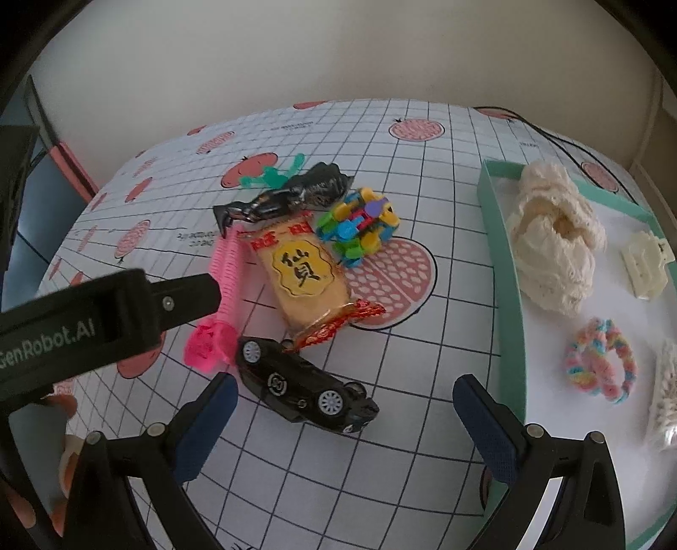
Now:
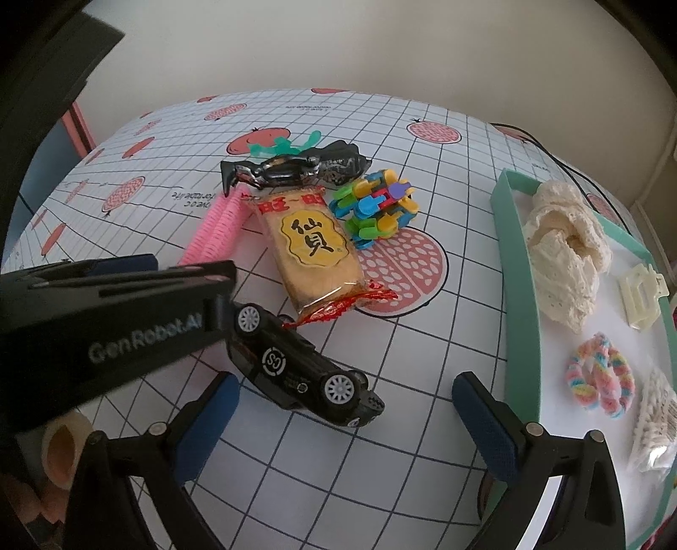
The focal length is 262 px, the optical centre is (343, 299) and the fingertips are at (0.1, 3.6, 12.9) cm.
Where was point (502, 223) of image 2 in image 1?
[488, 216]
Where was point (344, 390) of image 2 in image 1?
[335, 402]
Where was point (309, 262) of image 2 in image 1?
[299, 292]
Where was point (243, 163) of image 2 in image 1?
[234, 204]
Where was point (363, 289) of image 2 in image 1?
[351, 309]
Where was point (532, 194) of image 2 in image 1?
[518, 179]
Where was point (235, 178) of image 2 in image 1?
[229, 218]
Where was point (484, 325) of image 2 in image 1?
[475, 323]
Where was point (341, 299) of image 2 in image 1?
[332, 321]
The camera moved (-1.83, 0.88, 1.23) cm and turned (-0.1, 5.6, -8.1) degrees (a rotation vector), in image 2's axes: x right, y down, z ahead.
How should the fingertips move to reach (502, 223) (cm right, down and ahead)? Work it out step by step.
In image 1: (488, 216)
Lens distortion: too large to triangulate
Estimated depth ≈ 15.1 cm
Right of the camera ≈ 11.0 cm
Down from the camera ≈ -5.2 cm
From the fingertips = (right, down, depth) − fingertips = (11.0, -5.2, 15.1) − (0.1, 3.6, 12.9) = (10.9, -8.8, 2.2) cm
If I closed now, would that point be between the fingertips? no
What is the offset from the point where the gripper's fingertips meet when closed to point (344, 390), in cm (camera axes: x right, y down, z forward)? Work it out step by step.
In image 1: (335, 402)
Lens distortion: small
With the camera's turn undone = (335, 402) rotated by (0.1, -5.6, 8.1) degrees = (295, 399)
Parallax in x = 295 − 344 = -49 px
Pixels from centre = 295 − 343 = -48 px
Depth = (focal length × move right − pixels from centre × move ahead) ÷ parallax = (262 × (-1.83) − (-48) × 1.23) ÷ (-49) = (-479.46 − (-59.04)) ÷ (-49) = -420.42 ÷ (-49) = 8.6 cm
Right of the camera = (x − centre x) × depth ÷ focal length = (344 − 343) × 8.6 ÷ 262 = 0.0 cm
Down from the camera = (y − centre y) × depth ÷ focal length = (390 − 299) × 8.6 ÷ 262 = 3.0 cm
From the fingertips = (right, down, depth) − fingertips = (0.0, 3.0, 8.6) − (0.1, 3.6, 12.9) = (-0.1, -0.6, -4.3) cm
If I closed now, would that point be between the fingertips? maybe
